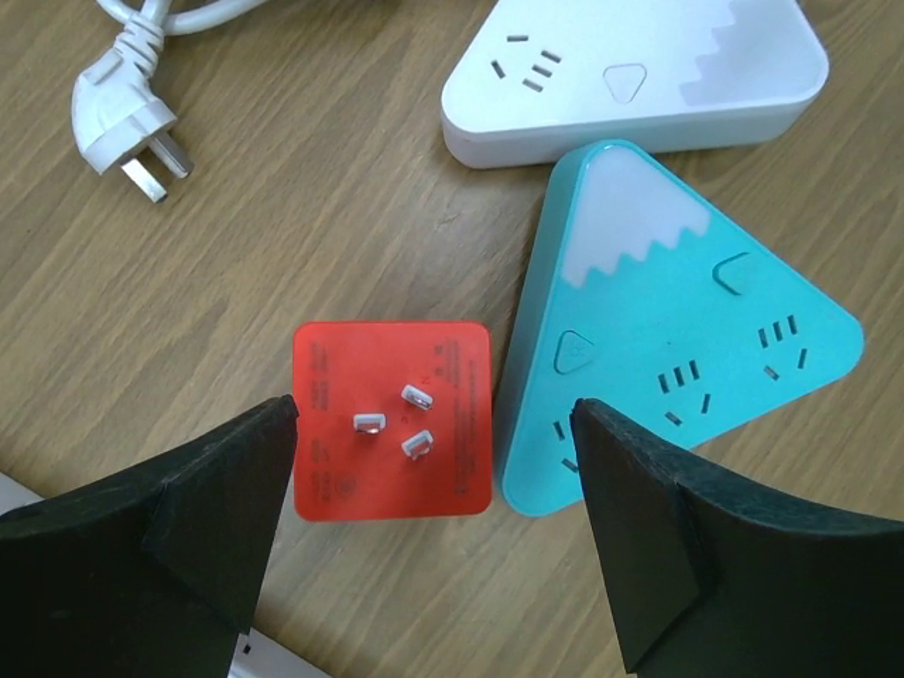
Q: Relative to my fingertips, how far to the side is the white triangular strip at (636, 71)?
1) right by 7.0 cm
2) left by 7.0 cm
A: 1)
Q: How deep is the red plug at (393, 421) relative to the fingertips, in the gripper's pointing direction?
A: 0.6 cm
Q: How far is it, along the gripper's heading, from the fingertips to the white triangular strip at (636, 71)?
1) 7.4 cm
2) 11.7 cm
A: 2)
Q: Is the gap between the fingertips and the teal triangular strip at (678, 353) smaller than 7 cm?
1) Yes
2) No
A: 2)
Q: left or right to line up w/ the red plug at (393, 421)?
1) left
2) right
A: 1)
